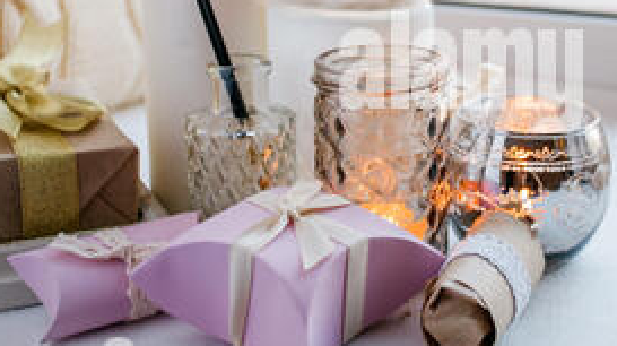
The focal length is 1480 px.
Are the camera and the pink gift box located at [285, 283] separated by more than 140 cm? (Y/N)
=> N
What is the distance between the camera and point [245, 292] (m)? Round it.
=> 0.65 m
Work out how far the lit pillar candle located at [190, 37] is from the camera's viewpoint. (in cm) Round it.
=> 77 cm
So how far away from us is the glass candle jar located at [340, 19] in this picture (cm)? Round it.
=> 78 cm
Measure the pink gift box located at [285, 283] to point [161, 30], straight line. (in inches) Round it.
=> 8 in
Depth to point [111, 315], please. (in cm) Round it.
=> 68 cm
